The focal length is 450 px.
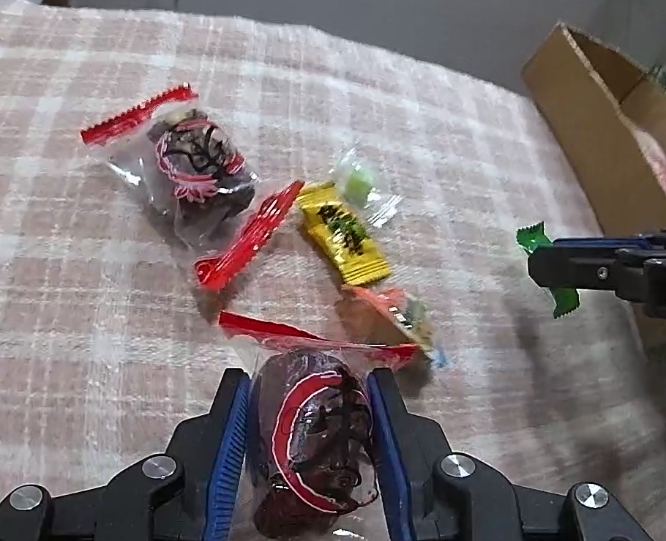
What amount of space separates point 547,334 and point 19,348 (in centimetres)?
23.5

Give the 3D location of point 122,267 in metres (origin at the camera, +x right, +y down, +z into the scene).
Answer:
(-0.076, -0.001, 0.151)

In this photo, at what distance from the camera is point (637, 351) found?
23.8 cm

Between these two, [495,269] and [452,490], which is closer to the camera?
[452,490]

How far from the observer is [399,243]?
20.3 centimetres

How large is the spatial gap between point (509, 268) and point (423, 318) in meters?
0.072

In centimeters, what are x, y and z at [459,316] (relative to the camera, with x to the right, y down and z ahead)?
(5.7, 2.1, 19.7)

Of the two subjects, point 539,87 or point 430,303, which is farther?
point 539,87

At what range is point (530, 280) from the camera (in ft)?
0.739

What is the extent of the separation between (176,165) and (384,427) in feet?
0.365

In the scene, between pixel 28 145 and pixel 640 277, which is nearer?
pixel 640 277

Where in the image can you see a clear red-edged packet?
(314,457)

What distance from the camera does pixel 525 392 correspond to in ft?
0.626

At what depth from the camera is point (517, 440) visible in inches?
6.97

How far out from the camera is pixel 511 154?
274 mm

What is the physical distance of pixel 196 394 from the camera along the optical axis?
141mm

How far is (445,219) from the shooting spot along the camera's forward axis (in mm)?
222

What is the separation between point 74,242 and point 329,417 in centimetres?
11.7
